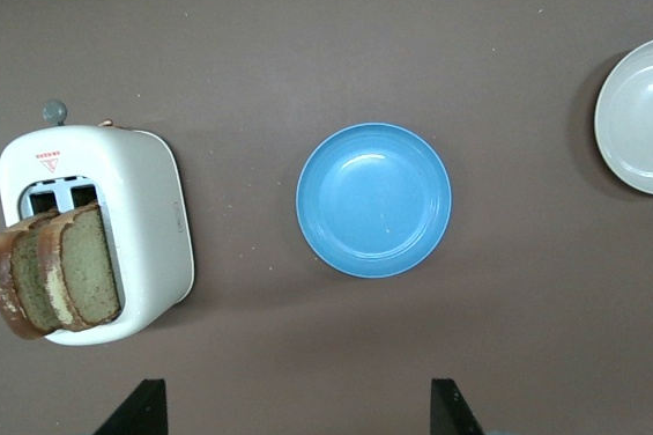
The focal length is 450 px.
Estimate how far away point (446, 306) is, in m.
0.611
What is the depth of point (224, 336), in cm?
61.9
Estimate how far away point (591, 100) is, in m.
0.578
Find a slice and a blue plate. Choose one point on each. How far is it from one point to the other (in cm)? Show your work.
Slice: at (20, 294), depth: about 37.5 cm
Blue plate: at (375, 185), depth: about 58.5 cm
Gap across the image: about 33.9 cm
Depth gap = 58.5 - 37.5 = 21.0 cm
Straight-line distance = sqrt(gap across the image^2 + depth gap^2) = sqrt(33.9^2 + 21.0^2) = 39.9 cm
